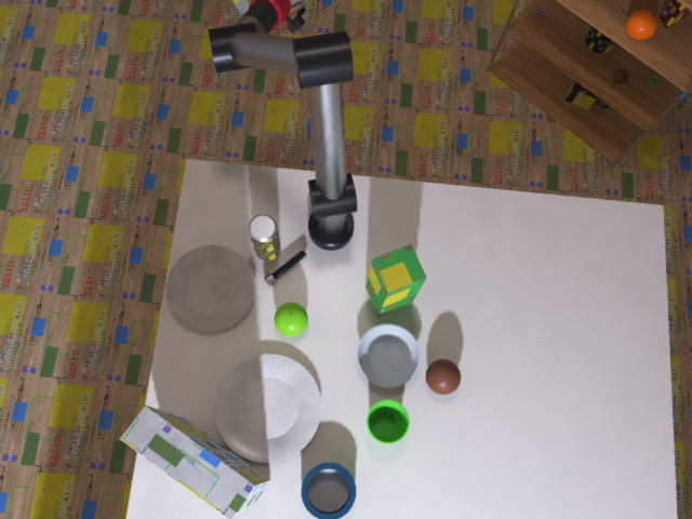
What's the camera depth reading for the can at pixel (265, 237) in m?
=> 1.26 m
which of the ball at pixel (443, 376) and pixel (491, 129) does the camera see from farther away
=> pixel (491, 129)
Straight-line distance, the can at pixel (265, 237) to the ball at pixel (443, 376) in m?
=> 0.42 m
